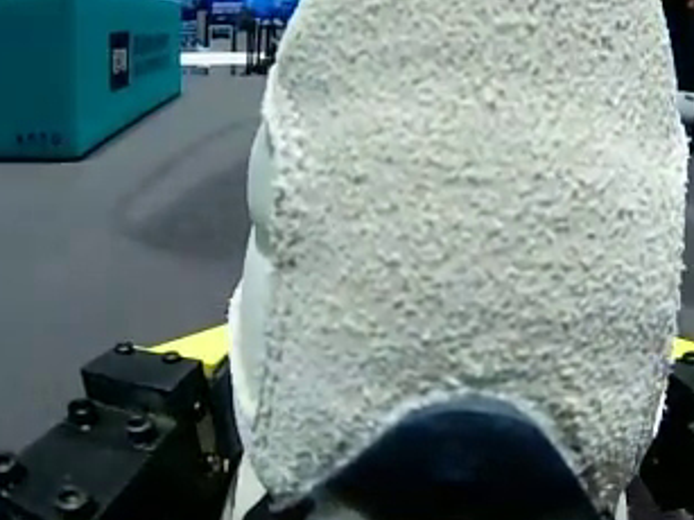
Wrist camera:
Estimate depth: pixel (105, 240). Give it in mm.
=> 234 mm.
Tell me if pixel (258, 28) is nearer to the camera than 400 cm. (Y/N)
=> N.
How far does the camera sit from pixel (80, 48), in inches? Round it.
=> 13 in.
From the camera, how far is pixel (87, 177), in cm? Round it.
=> 32 cm.
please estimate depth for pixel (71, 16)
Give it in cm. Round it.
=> 30 cm.
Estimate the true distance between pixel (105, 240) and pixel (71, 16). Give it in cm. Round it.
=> 20 cm.
